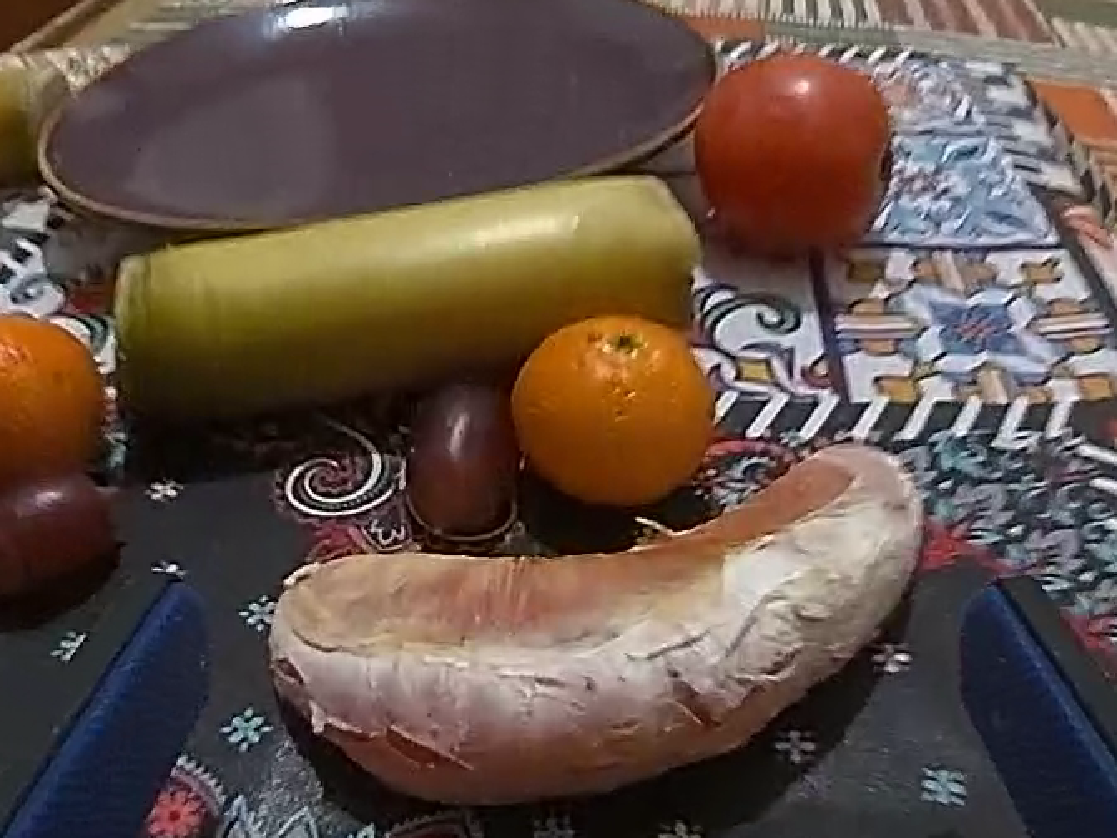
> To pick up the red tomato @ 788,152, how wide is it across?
About 0.045 m
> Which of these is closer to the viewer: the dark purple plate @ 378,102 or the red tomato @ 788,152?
The red tomato
